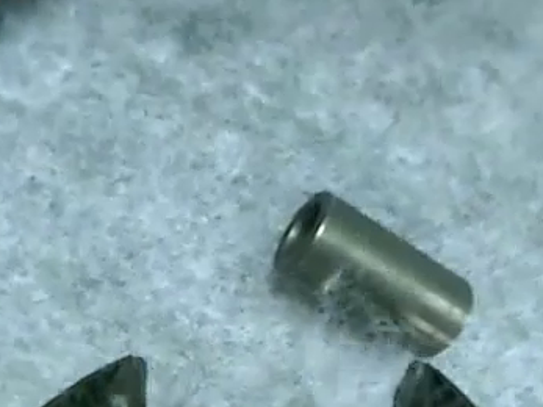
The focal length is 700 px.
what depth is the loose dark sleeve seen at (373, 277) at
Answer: About 131 mm.
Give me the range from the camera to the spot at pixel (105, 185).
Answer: About 133 mm.
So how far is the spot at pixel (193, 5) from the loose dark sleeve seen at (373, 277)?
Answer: About 58 mm.
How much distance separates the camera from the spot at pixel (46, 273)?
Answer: About 138 mm.
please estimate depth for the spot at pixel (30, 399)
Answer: About 147 mm.
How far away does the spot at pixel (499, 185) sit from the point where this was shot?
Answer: About 138 mm.
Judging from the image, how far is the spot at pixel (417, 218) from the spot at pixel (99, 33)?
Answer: About 69 mm.
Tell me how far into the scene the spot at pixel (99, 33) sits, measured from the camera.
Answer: About 124 mm.
